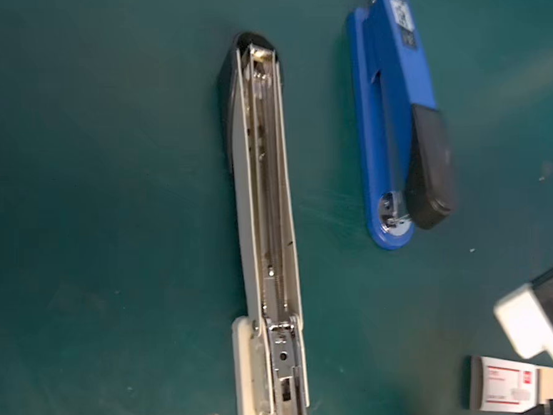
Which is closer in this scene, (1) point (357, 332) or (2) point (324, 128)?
(1) point (357, 332)

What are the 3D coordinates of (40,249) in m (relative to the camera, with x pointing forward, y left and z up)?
(0.212, 0.095, -0.019)

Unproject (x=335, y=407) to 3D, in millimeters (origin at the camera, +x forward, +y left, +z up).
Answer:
(239, -34, -112)

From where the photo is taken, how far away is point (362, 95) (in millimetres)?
290

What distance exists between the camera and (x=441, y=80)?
0.337 meters

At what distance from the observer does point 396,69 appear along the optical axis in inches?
10.48

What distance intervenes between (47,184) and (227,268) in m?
0.081

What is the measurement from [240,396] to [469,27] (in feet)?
1.095

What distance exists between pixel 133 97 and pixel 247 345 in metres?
0.126

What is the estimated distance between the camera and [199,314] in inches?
8.96

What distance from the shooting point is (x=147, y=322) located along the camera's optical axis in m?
0.218

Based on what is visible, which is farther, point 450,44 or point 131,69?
point 450,44

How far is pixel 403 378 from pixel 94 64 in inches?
9.13

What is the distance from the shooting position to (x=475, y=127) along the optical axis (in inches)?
13.49

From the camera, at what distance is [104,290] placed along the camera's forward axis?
21.5cm

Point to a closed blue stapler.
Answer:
(400, 115)

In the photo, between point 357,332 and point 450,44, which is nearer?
point 357,332

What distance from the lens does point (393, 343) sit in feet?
0.868
